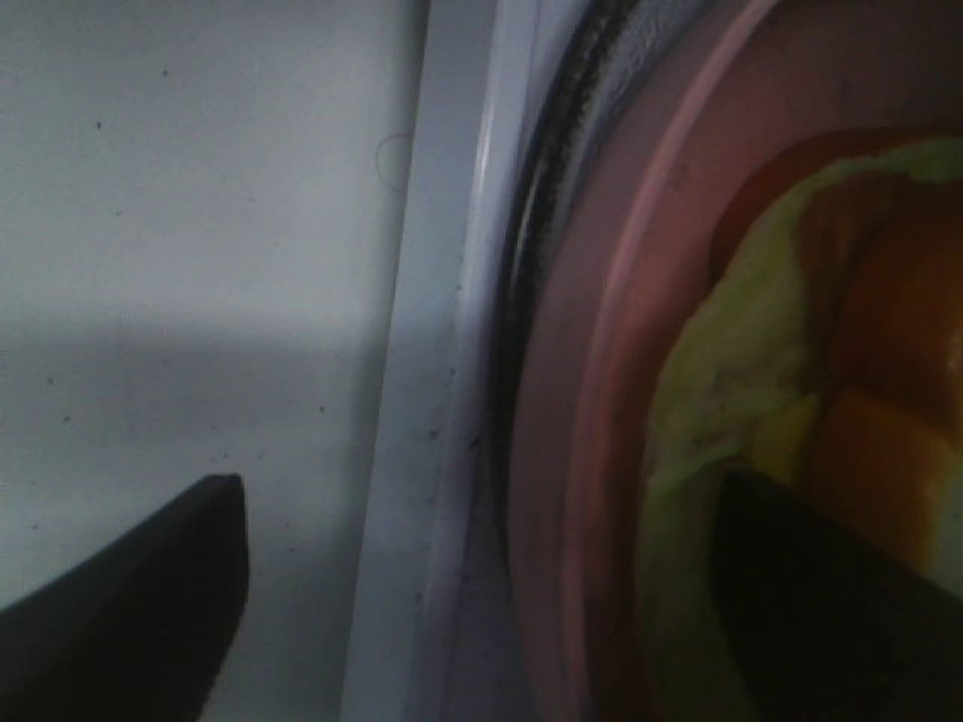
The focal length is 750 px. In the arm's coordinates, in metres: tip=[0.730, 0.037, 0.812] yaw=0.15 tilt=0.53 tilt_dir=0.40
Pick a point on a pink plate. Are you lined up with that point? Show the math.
Pink plate: pixel (768, 74)
Going straight down, the gripper lands at: (455, 503)
Offset right in the picture: about 0.052 m
Offset up in the picture: about 0.072 m
Picture right, in the arm's axes = (cos(yaw), sin(yaw)) = (cos(0.15), sin(0.15)) = (0.989, 0.149)
Picture up, in the arm's axes = (-sin(yaw), cos(yaw)) = (-0.149, 0.989)
Move = offset right * picture right + offset up * picture up = 0.052 * (0.989, 0.149) + 0.072 * (-0.149, 0.989) = (0.041, 0.079) m
Goal = tip + move = (0.730, 0.037) + (0.041, 0.079) = (0.771, 0.116) m
Length of the move = sqrt(0.041^2 + 0.079^2) = 0.089 m
Lined up (within 0.02 m)? 0.089 >= 0.02, so no
